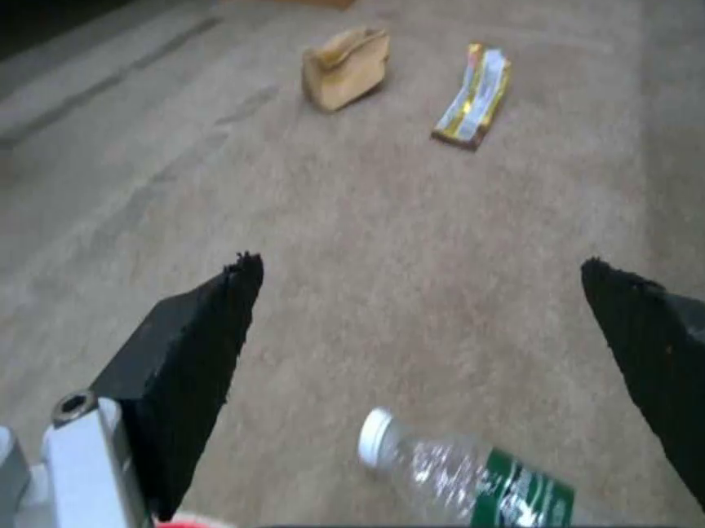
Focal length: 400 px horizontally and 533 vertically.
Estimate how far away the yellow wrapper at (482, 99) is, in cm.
65.7
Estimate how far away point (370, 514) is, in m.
0.30
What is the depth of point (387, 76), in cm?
76.5
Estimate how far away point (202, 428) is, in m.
0.09
